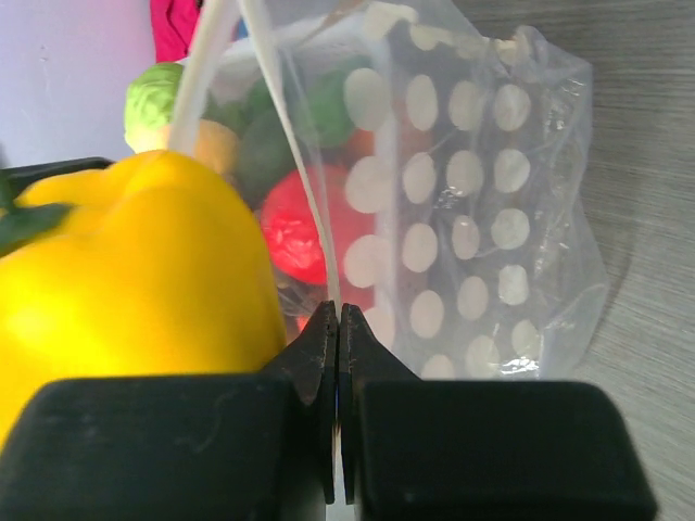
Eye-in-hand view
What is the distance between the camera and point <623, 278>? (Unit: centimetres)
27.1 centimeters.
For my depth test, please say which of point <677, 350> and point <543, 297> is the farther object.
Point <543, 297>.
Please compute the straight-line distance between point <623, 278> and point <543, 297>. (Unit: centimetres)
5.3 centimeters.
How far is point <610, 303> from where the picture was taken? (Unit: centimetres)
28.0 centimeters.
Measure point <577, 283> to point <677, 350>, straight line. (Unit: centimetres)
6.8 centimeters.
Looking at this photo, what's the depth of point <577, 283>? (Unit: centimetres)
29.3 centimeters.
